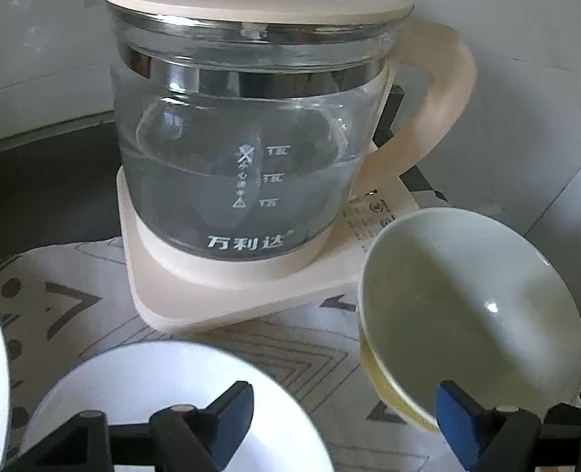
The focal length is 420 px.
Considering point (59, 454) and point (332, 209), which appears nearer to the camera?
point (59, 454)

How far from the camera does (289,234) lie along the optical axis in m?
0.221

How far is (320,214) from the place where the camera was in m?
0.227

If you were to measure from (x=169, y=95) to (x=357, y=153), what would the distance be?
0.331 ft

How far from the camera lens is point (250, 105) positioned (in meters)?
0.160

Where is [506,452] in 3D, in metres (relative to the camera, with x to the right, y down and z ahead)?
(0.042, 0.042, 0.067)

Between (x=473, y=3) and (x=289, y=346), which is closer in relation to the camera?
(x=289, y=346)

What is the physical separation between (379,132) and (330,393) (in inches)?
10.78

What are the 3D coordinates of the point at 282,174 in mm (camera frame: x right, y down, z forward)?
(-4, -27, 185)

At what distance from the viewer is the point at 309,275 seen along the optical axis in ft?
0.866

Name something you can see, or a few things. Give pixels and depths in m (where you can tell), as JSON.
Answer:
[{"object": "glass kettle", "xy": [250, 136]}, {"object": "white plate", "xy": [153, 375], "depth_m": 0.211}]

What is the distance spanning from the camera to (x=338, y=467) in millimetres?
209

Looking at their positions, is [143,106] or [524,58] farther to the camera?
[524,58]

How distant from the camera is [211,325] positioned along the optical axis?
9.50 inches

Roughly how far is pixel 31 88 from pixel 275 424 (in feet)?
0.962

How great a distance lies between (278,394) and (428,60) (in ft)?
0.639

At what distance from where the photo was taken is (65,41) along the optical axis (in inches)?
9.83

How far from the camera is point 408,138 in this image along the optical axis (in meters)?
0.265
